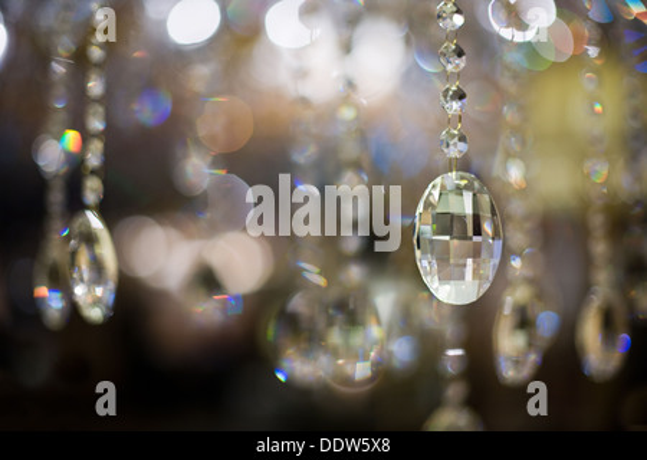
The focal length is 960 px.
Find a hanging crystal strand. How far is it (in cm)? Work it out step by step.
Position in the image: (351, 265)
Endpoints: (348, 3), (354, 388)
Apparent size = sqrt((354 - 348)**2 + (388 - 3)**2) = 385 px
True size ~ 18.1 cm
Depth = focal length * true size / apparent size = 960 * 18.1 / 385 = 45.1 cm
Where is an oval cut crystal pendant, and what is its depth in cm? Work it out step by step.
Position in the image: (457, 237)
Endpoints: (456, 173), (459, 304)
Apparent size = sqrt((459 - 456)**2 + (304 - 173)**2) = 131 px
True size ~ 4.8 cm
Depth = focal length * true size / apparent size = 960 * 4.8 / 131 = 35.2 cm
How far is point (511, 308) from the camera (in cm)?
47.6
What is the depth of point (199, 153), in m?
0.58
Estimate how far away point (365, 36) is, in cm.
64.4
